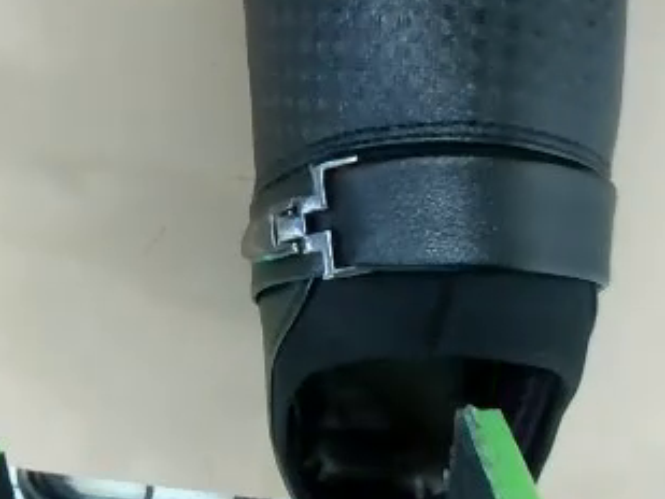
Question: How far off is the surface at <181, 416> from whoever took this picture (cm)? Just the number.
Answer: 29.4

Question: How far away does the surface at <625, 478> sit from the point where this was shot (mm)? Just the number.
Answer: 326

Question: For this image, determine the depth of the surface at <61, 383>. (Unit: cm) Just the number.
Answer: 28.3

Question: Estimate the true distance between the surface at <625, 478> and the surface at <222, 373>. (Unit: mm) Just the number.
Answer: 188

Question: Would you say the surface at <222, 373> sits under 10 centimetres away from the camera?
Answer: Nope

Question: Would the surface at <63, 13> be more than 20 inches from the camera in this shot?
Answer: Nope

